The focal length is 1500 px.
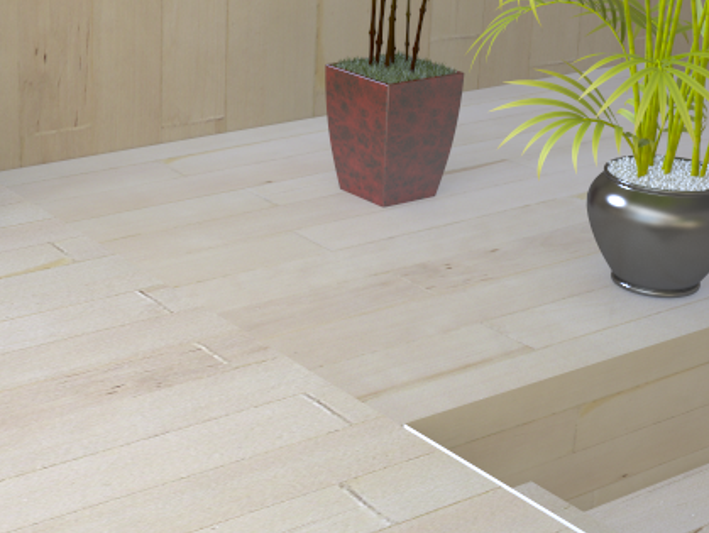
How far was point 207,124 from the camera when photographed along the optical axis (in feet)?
11.4

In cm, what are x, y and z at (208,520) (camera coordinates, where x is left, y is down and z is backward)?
(18, 32, -190)

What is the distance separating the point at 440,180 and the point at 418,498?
4.09ft

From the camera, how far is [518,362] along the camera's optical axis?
7.87 ft

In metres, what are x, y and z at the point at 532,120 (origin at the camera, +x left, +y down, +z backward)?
(-0.29, -0.24, -2.51)

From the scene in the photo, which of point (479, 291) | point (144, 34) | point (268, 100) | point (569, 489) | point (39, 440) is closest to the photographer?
point (39, 440)

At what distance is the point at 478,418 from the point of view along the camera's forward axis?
2.28 metres

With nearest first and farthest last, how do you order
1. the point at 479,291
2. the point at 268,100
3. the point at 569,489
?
the point at 569,489 < the point at 479,291 < the point at 268,100

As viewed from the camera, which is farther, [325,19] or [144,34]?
[325,19]

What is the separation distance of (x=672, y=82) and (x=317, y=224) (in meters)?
0.83

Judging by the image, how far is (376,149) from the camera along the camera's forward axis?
9.88 feet

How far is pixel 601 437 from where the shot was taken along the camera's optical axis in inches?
97.8

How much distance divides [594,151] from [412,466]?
0.68 m

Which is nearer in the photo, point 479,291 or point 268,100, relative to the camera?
point 479,291

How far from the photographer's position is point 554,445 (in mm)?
2414

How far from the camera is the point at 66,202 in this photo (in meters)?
2.99

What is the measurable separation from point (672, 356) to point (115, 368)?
0.91 meters

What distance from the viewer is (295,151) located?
11.2 ft

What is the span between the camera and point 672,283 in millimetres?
2649

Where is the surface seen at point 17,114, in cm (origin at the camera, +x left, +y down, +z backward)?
(72, -32, -315)

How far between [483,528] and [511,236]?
1094mm

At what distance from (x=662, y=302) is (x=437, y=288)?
382 mm
